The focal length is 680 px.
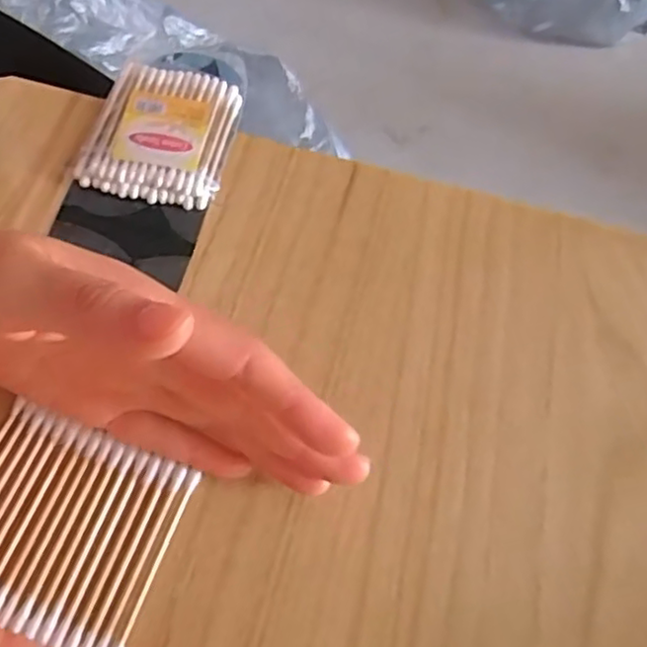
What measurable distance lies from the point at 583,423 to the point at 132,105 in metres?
0.239

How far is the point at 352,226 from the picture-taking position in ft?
1.024

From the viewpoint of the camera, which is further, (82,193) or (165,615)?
(82,193)

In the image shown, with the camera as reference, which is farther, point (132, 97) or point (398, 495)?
point (132, 97)

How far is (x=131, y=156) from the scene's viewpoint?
0.294m

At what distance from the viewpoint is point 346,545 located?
0.819ft

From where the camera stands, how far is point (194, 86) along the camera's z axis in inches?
12.54

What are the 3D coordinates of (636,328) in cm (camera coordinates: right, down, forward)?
(12.9, 0.0, 31.2)

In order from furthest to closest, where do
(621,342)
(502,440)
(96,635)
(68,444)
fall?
(621,342) > (502,440) > (68,444) > (96,635)

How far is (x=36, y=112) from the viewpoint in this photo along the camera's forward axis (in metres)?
0.305

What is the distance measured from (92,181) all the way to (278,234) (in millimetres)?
87

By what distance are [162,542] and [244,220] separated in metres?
0.140

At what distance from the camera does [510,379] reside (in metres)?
0.289

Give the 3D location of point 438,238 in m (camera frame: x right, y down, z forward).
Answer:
(0.049, -0.040, 0.317)

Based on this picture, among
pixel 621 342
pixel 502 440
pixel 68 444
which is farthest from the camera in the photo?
pixel 621 342

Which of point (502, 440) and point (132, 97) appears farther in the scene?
point (132, 97)

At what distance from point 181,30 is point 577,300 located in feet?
1.940

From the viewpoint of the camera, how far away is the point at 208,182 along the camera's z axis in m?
0.299

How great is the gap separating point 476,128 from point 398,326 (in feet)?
2.854

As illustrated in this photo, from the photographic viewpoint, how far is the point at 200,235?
292 millimetres

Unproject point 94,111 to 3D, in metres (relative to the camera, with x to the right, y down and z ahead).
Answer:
(-0.113, -0.104, 0.311)

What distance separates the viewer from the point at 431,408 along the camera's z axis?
0.278m

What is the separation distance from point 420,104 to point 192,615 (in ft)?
3.215
